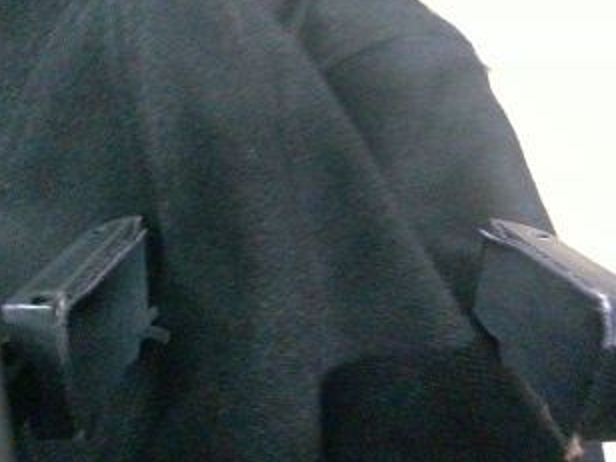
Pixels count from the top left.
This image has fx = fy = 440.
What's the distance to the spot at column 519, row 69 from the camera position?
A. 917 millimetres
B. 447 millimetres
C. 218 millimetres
C
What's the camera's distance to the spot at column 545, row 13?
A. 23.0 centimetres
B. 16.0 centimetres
A
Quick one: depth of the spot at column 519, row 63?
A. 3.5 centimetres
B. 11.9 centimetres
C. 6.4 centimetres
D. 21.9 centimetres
D
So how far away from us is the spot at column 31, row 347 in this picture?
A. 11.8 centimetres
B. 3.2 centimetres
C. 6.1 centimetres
C
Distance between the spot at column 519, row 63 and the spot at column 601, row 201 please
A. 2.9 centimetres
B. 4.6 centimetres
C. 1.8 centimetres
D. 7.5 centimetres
D
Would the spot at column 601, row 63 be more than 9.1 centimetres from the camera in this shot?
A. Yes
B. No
A
